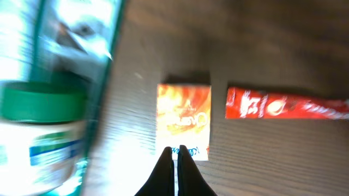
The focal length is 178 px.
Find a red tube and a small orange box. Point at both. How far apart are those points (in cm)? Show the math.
Red tube: at (284, 106), depth ≈ 18.1 cm
Small orange box: at (184, 118), depth ≈ 17.1 cm
Difference across the image ≈ 10.4 cm
Depth difference = 18.1 − 17.1 = 1.0 cm
Distance = √(difference across the image² + depth difference²) = √(10.4² + 1.0²) = 10.4 cm
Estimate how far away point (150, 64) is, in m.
0.19
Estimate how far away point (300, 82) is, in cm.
19.1
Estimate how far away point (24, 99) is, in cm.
12.7
